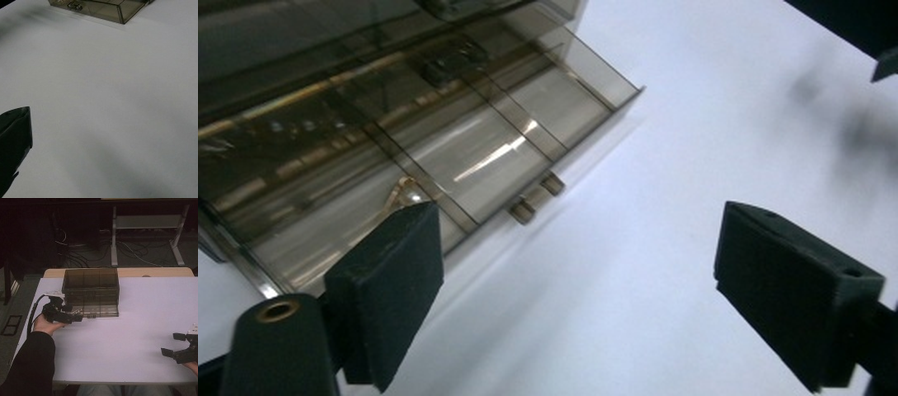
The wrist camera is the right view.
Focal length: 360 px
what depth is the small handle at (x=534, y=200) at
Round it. Around 0.19 m.
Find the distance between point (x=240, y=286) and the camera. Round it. I'd estimate 0.14 m.
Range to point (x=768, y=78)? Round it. Approximately 0.36 m.
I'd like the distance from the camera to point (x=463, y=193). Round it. Somewhere near 0.19 m.
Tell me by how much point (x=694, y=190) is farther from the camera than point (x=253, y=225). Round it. Roughly 0.09 m.
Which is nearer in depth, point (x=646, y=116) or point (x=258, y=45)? Looks like point (x=258, y=45).
